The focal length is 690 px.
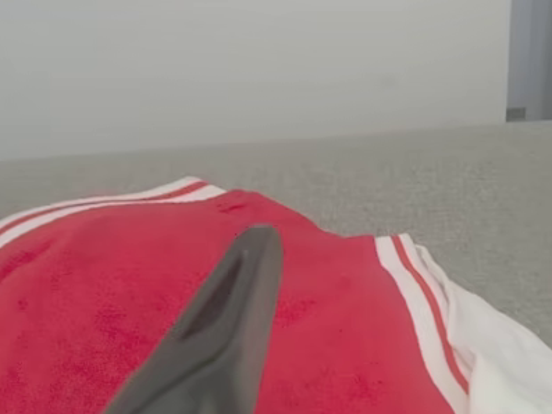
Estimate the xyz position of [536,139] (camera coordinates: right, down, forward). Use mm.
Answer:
(150, -38, 379)

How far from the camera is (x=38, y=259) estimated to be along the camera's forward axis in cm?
23.0

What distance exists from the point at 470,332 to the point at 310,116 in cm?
37.1

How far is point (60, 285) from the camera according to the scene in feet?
0.719

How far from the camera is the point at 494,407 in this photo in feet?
0.666

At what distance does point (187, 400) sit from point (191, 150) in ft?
1.116

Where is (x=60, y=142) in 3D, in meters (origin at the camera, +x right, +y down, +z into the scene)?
(-0.177, -0.056, 0.610)

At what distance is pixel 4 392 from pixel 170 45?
0.395m

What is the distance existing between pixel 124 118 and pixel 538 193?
37.1cm

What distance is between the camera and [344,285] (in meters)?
0.236

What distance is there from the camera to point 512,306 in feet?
0.920

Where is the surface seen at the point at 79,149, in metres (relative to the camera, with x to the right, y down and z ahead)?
(-0.162, -0.050, 0.613)

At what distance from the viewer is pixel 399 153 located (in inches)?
15.06

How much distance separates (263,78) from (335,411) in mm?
401

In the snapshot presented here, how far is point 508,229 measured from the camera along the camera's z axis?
1.046 feet

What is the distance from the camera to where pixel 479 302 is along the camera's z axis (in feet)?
0.863

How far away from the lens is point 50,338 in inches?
8.22
